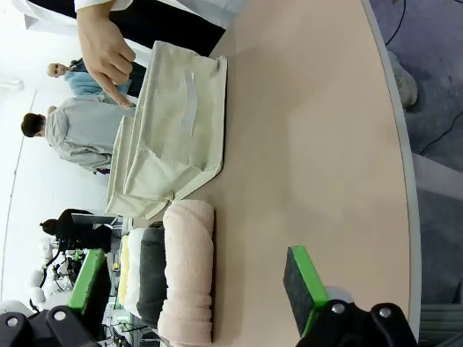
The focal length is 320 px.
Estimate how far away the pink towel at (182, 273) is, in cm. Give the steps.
Actual span ≈ 6.6 cm
Edges: (165, 273), (211, 275)
Span in the image = √((211 - 165)² + (275 - 273)²) = 46 px
Depth = focal length · actual span / span in the image = 320 · 6.6 / 46 = 45.9 cm
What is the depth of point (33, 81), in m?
4.42
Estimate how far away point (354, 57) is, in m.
0.25
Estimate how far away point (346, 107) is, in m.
0.26
